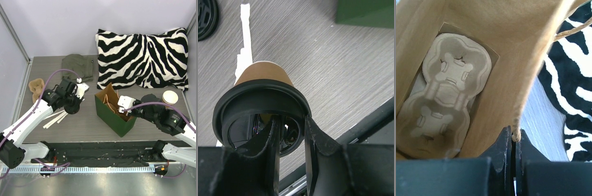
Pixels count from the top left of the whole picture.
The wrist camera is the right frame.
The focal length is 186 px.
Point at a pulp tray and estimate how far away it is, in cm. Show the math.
Position in the image: (444, 91)
Opposite edges: (414, 85), (469, 110)
Span in pixels = √((469 − 414)² + (110 − 85)²) = 60 px
True span ≈ 8.0 cm
Distance = focal length × true span ÷ span in pixels = 186 × 8.0 ÷ 60 = 24.8 cm
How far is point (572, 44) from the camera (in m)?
0.413
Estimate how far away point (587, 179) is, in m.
0.032
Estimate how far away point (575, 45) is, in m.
0.411
